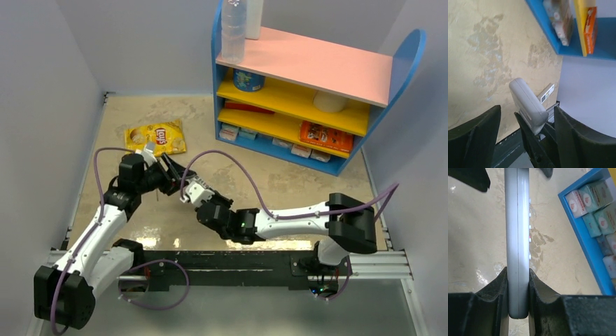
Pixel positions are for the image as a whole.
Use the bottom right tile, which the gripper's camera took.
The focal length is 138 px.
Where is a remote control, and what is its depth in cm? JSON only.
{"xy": [517, 238], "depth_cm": 9.4}
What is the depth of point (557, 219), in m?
0.367
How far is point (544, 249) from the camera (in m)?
0.327
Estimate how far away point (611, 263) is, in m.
0.394
